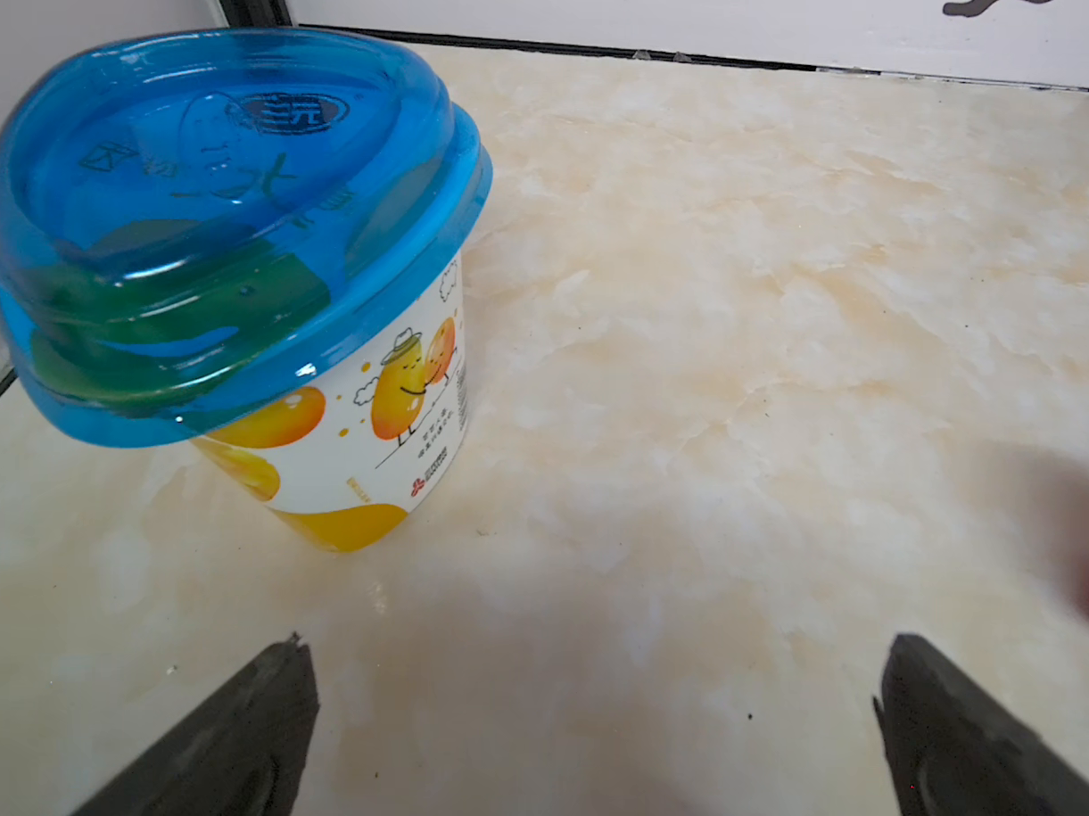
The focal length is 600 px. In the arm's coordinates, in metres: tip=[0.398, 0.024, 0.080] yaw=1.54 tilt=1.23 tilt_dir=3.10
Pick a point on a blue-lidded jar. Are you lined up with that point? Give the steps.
Blue-lidded jar: at (238, 187)
Where the gripper would land if lowered vertically: (580, 773)
Error right in the picture ≈ -0.065 m
Error up in the picture ≈ 0.068 m
Picture right, in the arm's axes = (cos(yaw), sin(yaw)) = (cos(1.54), sin(1.54)) = (0.031, 1.000)
Picture up, in the arm's axes = (-sin(yaw), cos(yaw)) = (-1.000, 0.031)
Move = error right × picture right + error up × picture up = -0.065 × (0.031, 1.000) + 0.068 × (-1.000, 0.031) = (-0.070, -0.063) m
Target = tip + move = (0.398, 0.024) + (-0.070, -0.063) = (0.328, -0.039) m
Length of the move = √((-0.070)² + (-0.063)²) = 0.094 m
Lined up (within 0.02 m)? 0.094 ≥ 0.02, so no
